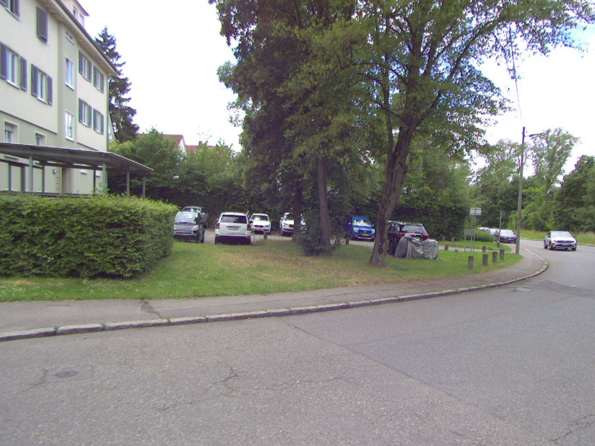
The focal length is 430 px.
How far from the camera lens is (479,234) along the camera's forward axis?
126 feet

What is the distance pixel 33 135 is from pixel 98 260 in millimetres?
15853

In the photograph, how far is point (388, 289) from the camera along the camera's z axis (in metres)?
10.3

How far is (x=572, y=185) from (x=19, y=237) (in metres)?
62.6

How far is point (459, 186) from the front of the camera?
1426 inches

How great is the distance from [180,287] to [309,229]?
894 centimetres

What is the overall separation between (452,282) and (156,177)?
89.6 feet

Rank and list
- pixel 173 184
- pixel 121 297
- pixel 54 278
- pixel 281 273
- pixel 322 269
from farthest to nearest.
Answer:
pixel 173 184 > pixel 322 269 > pixel 281 273 > pixel 54 278 > pixel 121 297

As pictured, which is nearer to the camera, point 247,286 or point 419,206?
point 247,286

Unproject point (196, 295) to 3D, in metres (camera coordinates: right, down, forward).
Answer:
(-2.01, 1.38, 8.40)

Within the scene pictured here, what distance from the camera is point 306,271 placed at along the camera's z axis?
12.3m

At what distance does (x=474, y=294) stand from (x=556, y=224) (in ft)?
189

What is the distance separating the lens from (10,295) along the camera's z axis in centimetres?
716

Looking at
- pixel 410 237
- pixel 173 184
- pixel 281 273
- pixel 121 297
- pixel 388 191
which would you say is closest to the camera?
pixel 121 297

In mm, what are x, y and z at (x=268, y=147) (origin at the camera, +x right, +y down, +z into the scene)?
(-1236, -3120, 18318)

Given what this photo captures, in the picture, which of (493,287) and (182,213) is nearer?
(493,287)

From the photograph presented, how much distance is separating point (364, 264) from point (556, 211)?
54014 millimetres

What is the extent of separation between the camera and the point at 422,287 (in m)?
10.9

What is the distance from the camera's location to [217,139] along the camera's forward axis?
116 ft

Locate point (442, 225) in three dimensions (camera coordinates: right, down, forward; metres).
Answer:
(12.12, 0.22, 35.72)

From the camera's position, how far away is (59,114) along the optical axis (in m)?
23.3

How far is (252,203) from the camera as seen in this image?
35574mm

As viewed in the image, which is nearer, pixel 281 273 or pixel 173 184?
pixel 281 273
